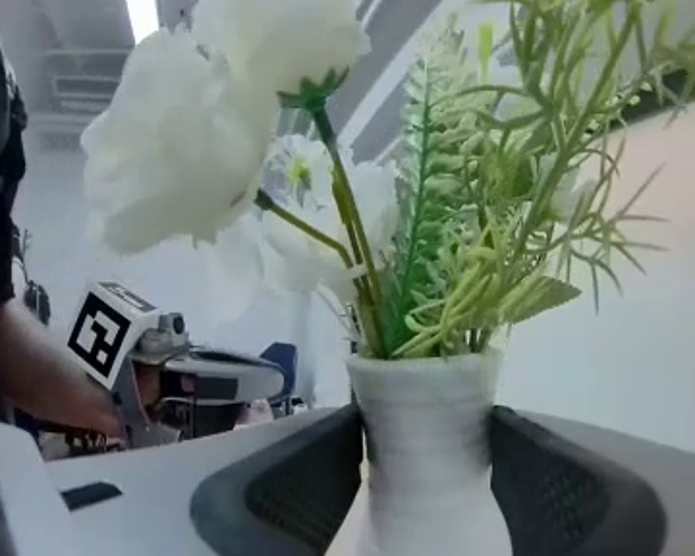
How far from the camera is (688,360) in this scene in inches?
14.41

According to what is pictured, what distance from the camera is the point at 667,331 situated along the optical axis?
423 mm

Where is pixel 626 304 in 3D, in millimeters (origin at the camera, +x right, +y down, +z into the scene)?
(705, 78, 530)

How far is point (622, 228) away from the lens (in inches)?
21.42

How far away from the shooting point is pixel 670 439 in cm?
37.5

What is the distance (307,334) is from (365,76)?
2.222 metres

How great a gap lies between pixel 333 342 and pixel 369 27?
6.539 ft

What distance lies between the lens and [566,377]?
689mm

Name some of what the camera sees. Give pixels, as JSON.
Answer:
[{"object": "blooms", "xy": [230, 95]}]

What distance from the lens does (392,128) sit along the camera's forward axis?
1190mm

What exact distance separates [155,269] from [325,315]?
5.689ft

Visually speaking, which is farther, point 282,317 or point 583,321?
point 282,317

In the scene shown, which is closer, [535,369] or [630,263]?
[630,263]

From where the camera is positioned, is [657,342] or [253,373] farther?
[657,342]

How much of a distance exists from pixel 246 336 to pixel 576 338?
274.5 cm

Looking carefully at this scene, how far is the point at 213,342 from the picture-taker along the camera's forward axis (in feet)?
9.031

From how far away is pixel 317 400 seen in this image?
2376 mm

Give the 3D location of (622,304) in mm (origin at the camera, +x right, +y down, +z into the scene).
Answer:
(701, 78, 540)
